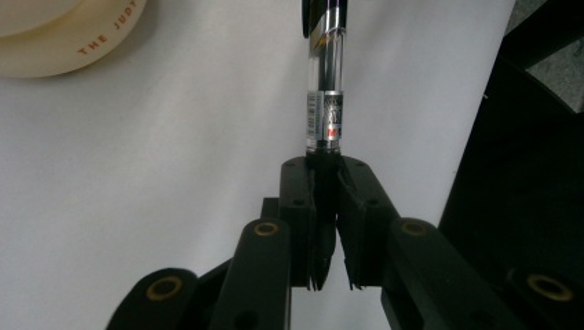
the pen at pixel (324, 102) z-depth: 8.1 cm
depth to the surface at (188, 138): 14.7 cm
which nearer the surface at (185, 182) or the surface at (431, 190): the surface at (185, 182)
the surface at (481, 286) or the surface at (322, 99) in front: the surface at (481, 286)
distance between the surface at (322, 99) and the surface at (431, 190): 11.7 cm
